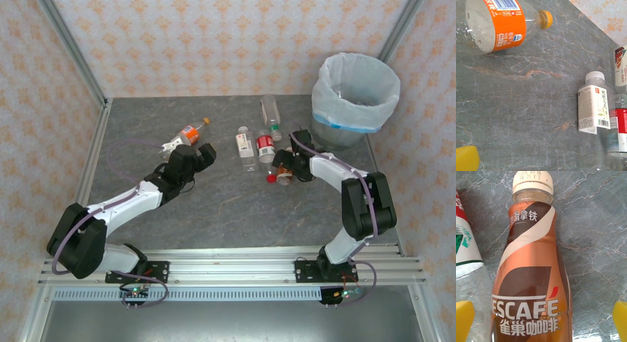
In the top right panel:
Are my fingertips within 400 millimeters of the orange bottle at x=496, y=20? Yes
